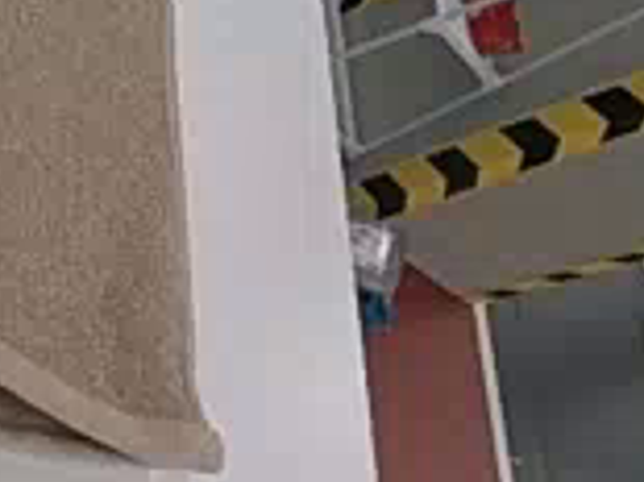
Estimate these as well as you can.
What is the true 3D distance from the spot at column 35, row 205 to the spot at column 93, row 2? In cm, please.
10.0
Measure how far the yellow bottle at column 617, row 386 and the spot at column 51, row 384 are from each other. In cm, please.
Not in view.
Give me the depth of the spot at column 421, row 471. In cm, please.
257.1
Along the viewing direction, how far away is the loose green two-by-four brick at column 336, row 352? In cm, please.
Not visible.
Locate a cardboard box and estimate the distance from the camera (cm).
Can't see any cardboard box.
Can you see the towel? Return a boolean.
True
